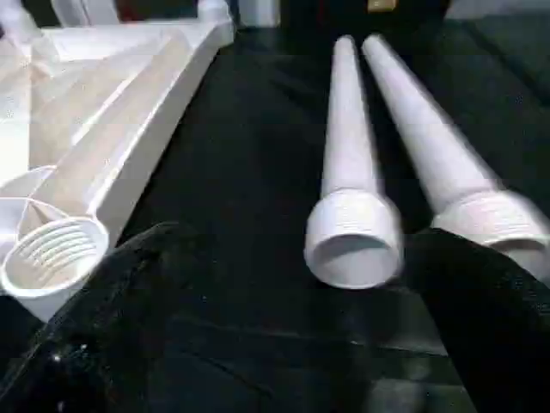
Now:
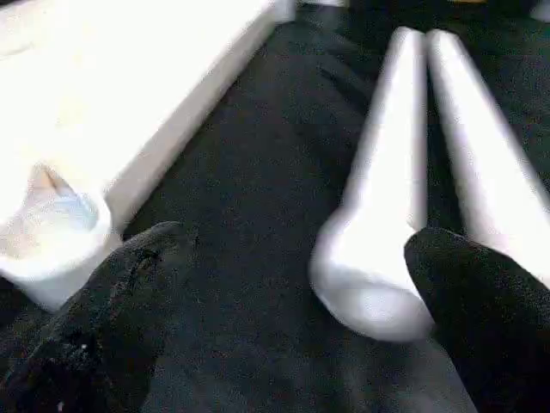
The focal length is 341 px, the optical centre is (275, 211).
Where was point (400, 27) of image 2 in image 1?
[333, 38]
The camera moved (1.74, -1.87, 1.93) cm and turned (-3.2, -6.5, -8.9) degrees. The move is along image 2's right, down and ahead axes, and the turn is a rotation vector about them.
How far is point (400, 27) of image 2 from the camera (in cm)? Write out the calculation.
In image 1: (333, 38)
Lens distortion: small
With the camera's turn undone = (333, 38) rotated by (3.2, 6.5, 8.9) degrees = (406, 22)
Disparity in x = 406 − 400 = 6 px, too small to triangulate
Estimated depth ≈ 53.4 cm
